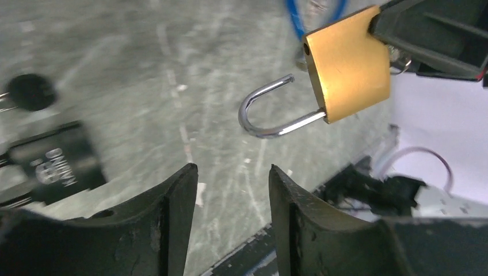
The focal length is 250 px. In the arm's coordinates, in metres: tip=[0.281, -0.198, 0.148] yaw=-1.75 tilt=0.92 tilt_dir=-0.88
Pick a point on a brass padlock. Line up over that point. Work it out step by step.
Brass padlock: at (346, 56)
Spot straight below the gripper: (149, 131)
Gap right in the picture ≈ 0.075 m
Gap up in the picture ≈ 0.068 m
Picture right, in the arm's axes = (cos(yaw), sin(yaw)) = (cos(-1.75), sin(-1.75)) = (-0.178, -0.984)
Picture up, in the arm's axes = (-sin(yaw), cos(yaw)) = (0.984, -0.178)
Move = gap right · picture right + gap up · picture up = 0.075 · (-0.178, -0.984) + 0.068 · (0.984, -0.178) = (0.054, -0.086) m
Target = tip + move = (0.281, -0.198) + (0.054, -0.086) = (0.335, -0.284) m
Length of the move = √(0.054² + (-0.086)²) = 0.102 m
Lined up already (within 0.02 m)? 0.102 ≥ 0.02, so no
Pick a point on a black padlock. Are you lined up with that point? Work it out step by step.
Black padlock: at (54, 156)
Spot straight below the gripper: (149, 131)
Gap right in the picture ≈ -0.081 m
Gap up in the picture ≈ -0.005 m
Picture right, in the arm's axes = (cos(yaw), sin(yaw)) = (cos(-1.75), sin(-1.75)) = (-0.178, -0.984)
Picture up, in the arm's axes = (-sin(yaw), cos(yaw)) = (0.984, -0.178)
Move = gap right · picture right + gap up · picture up = -0.081 · (-0.178, -0.984) + (-0.005) · (0.984, -0.178) = (0.009, 0.081) m
Target = tip + move = (0.281, -0.198) + (0.009, 0.081) = (0.290, -0.117) m
Length of the move = √(0.009² + 0.081²) = 0.081 m
Lined up (within 0.02 m)? 0.081 ≥ 0.02, so no
